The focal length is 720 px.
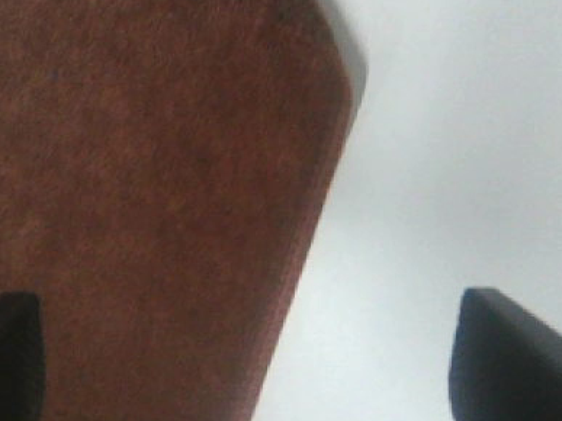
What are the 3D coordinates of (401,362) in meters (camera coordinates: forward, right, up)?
(0.185, 0.030, -0.037)

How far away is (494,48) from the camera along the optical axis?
0.16 meters

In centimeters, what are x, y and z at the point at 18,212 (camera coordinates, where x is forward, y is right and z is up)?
(21.6, -7.9, -0.1)

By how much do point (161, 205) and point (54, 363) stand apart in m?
0.06

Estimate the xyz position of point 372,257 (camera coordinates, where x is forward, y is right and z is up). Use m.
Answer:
(0.184, 0.023, -0.012)

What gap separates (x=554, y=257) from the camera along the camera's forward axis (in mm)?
169

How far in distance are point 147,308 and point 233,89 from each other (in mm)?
68

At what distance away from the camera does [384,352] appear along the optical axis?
0.612 feet

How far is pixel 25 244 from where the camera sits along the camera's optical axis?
0.22 m

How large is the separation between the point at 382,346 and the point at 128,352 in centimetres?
7.4

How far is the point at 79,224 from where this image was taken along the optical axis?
8.26 inches

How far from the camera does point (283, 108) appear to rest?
0.18 meters

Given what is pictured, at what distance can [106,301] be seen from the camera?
211mm

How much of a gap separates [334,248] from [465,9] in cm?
6.6

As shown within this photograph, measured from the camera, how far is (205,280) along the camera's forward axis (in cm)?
19.9

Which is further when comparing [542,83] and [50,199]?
[50,199]

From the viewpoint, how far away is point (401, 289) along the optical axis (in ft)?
0.60

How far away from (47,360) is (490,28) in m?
0.16

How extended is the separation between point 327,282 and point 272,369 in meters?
0.03

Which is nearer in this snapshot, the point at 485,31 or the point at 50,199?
the point at 485,31
